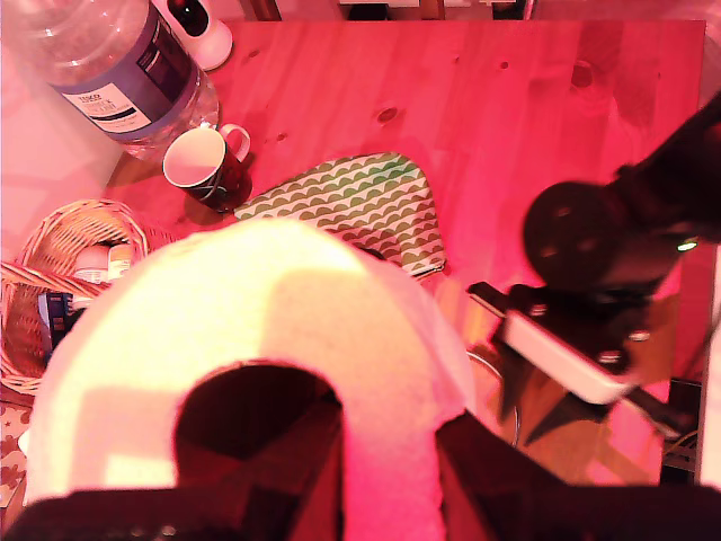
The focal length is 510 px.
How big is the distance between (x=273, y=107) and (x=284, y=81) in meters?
0.04

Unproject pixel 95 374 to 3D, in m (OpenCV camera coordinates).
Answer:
(-0.053, 0.019, 0.099)

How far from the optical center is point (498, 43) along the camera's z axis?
0.65 m

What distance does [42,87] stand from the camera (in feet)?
2.02

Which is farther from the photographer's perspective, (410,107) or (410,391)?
(410,107)

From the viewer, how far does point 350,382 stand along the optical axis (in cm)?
10.0

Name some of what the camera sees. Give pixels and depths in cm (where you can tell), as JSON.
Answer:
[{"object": "wicker basket", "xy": [68, 283], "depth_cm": 43.9}, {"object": "mug", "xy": [204, 170], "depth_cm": 61.4}, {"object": "paper towel roll", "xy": [225, 337], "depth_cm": 9.9}, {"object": "water bottle", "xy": [113, 58]}]

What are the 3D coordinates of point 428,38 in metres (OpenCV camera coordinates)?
(0.081, -0.317, 0.683)

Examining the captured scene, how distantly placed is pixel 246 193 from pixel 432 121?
0.830ft

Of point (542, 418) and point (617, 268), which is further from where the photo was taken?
point (542, 418)

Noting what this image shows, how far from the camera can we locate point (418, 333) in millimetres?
102

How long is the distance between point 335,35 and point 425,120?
21.5 centimetres

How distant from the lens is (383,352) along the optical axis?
3.94 inches

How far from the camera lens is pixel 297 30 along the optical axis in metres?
0.76

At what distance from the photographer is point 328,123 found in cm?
67.6

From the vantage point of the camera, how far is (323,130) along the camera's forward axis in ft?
2.21

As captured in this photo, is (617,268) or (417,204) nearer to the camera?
(617,268)

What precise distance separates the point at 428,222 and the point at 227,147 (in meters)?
0.26
